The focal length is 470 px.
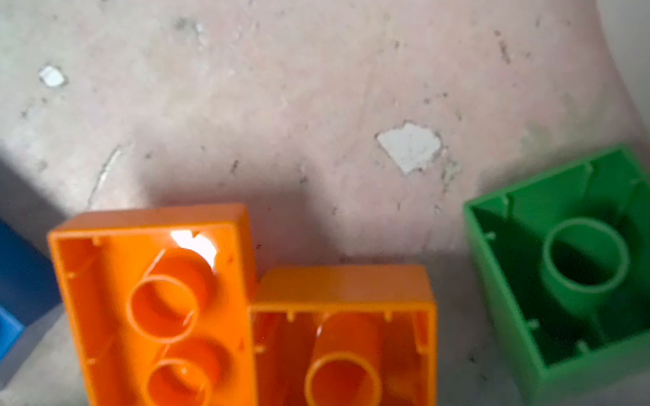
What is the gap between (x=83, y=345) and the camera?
8.6 cm

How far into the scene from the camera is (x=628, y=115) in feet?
0.30

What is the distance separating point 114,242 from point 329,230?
0.135 ft

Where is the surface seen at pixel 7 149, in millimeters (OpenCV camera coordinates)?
(-65, -10, 99)

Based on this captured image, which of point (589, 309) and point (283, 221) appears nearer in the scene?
point (589, 309)

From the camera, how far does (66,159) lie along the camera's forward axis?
0.10 metres

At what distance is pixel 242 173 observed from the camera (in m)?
0.10

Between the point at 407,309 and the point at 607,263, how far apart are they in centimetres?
3.6

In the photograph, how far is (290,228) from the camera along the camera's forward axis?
0.326 feet

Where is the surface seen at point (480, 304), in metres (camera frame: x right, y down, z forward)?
(0.034, 0.021, 0.101)

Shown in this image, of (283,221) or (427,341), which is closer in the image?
(427,341)

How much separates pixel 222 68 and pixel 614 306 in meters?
0.08

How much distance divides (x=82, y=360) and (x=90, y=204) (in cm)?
3.0

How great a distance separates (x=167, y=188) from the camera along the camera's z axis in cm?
9.9

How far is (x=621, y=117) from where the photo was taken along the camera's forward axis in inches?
3.64

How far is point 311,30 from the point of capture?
0.09m
